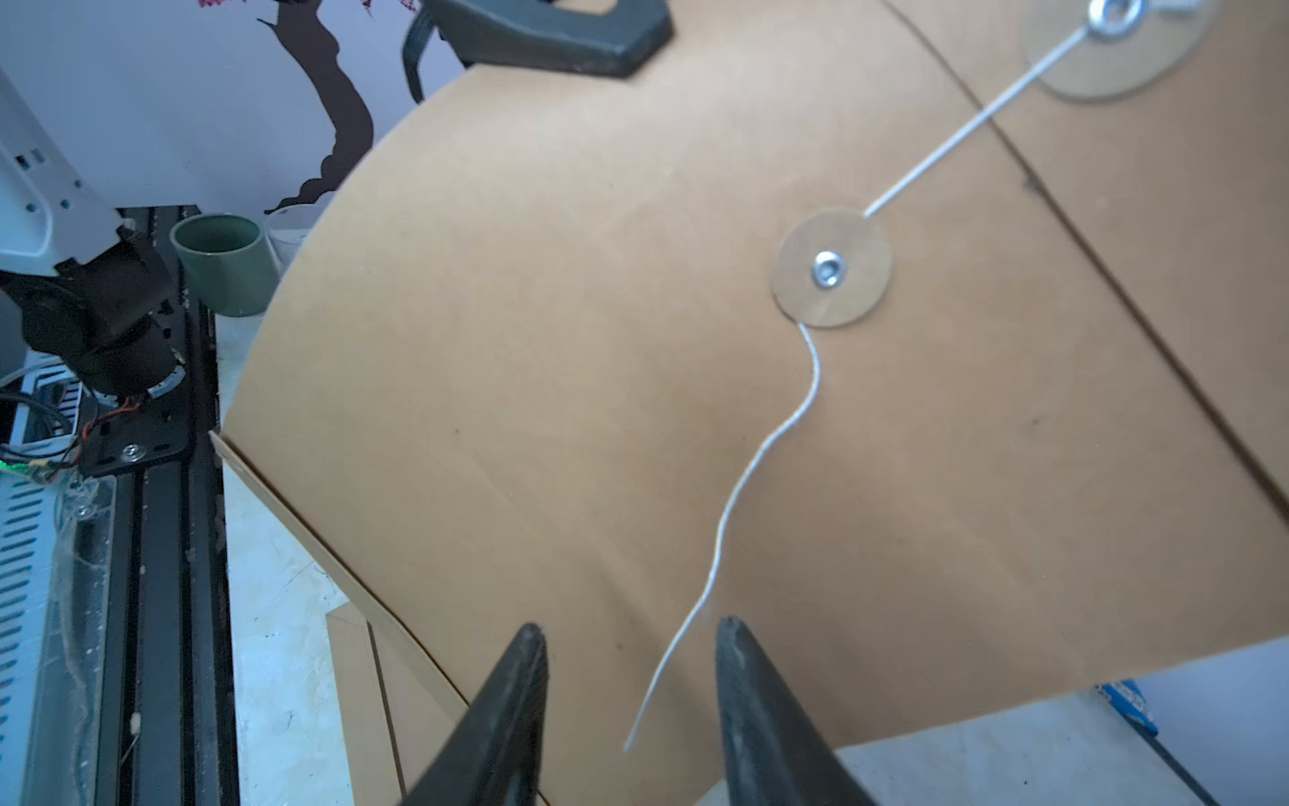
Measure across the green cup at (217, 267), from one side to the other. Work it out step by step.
Real span: about 9.4 cm
Edges: (188, 280), (269, 246)
Span in the image = sqrt((269 - 188)^2 + (280 - 246)^2) = 88 px
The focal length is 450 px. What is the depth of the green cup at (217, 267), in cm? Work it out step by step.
Depth = focal length * real span / span in the image = 450 * 9.4 / 88 = 48.1 cm
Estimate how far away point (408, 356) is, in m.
0.142
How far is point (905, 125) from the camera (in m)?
0.090
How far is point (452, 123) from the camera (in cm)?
13.0
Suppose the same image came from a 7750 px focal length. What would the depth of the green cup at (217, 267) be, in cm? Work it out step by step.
Depth = focal length * real span / span in the image = 7750 * 9.4 / 88 = 827.8 cm
